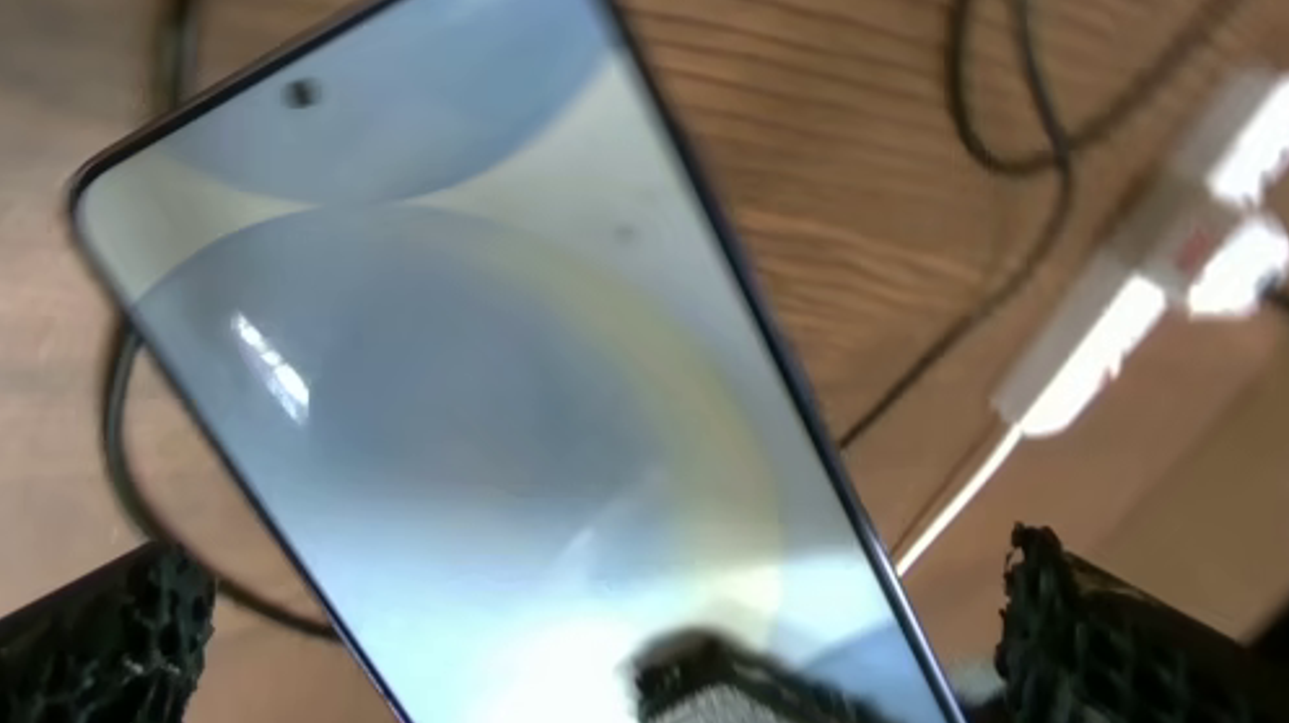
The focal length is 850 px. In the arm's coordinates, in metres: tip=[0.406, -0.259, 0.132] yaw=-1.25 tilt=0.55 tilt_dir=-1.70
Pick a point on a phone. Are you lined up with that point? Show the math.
Phone: at (408, 242)
Where the gripper would land: (539, 473)
Gap right in the picture ≈ -0.008 m
Gap up in the picture ≈ 0.027 m
Picture right, in the arm's axes = (cos(yaw), sin(yaw)) = (cos(-1.25), sin(-1.25)) = (0.315, -0.949)
Picture up, in the arm's axes = (-sin(yaw), cos(yaw)) = (0.949, 0.315)
Move = gap right · picture right + gap up · picture up = -0.008 · (0.315, -0.949) + 0.027 · (0.949, 0.315) = (0.023, 0.016) m
Target = tip + move = (0.406, -0.259) + (0.023, 0.016) = (0.429, -0.243) m
Distance to move = √(0.023² + 0.016²) = 0.028 m
Lined up (within 0.02 m)? 0.028 ≥ 0.02, so no
